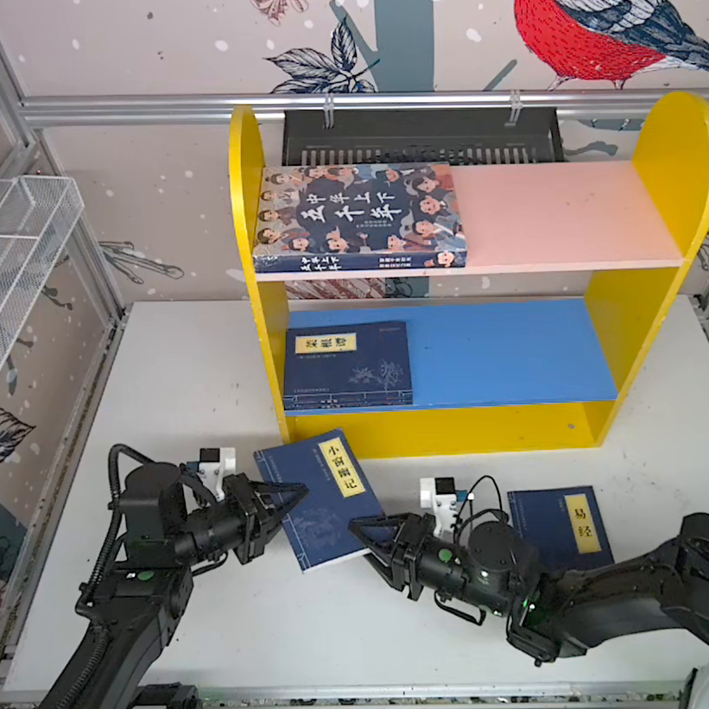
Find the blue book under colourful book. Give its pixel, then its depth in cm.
(338, 366), 92.8 cm
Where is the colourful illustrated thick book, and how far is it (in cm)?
(314, 217), 72.3 cm
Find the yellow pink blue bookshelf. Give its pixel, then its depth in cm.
(564, 283), 125.2 cm
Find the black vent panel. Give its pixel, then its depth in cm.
(354, 137), 95.5 cm
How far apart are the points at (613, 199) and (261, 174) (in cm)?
44.1
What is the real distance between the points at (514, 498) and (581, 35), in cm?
68.2
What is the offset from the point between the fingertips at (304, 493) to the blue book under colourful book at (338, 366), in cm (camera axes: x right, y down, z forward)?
3.4, -16.1, 12.6
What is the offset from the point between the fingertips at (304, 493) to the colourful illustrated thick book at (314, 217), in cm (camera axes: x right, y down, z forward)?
2.2, -33.5, -8.0
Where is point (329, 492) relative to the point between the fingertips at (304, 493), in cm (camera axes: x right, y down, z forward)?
3.2, -0.1, 0.0
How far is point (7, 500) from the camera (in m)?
0.942
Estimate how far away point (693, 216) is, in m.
0.679
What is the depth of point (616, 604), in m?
0.559
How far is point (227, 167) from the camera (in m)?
0.637
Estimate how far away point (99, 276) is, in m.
1.192
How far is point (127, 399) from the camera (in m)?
1.085
